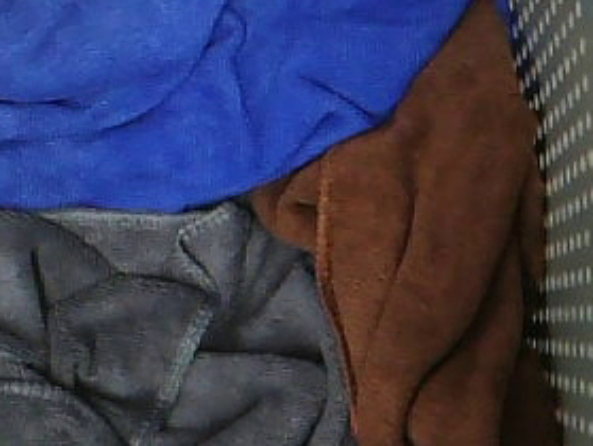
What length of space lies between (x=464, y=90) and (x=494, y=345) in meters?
0.088

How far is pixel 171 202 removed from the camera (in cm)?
38.6

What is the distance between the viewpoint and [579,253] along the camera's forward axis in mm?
293

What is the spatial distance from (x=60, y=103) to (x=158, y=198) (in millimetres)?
49

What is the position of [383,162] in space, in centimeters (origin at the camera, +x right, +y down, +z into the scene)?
(3.1, -2.1, 36.8)

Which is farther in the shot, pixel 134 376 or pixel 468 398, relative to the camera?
pixel 134 376

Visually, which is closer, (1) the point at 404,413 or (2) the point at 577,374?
(2) the point at 577,374

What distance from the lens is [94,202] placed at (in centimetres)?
38.5

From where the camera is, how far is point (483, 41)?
0.358m

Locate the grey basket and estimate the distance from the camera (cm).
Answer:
(589,270), 28.2 cm

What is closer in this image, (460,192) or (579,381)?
(579,381)

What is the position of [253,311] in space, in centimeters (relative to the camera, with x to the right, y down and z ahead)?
(-1.5, 3.2, 38.1)

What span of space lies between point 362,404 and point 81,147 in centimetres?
14.2

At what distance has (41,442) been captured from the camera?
0.353 meters

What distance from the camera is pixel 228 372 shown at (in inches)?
14.59

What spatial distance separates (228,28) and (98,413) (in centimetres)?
14.2

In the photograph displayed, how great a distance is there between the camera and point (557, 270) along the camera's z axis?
1.067 feet

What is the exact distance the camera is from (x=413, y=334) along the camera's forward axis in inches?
13.28
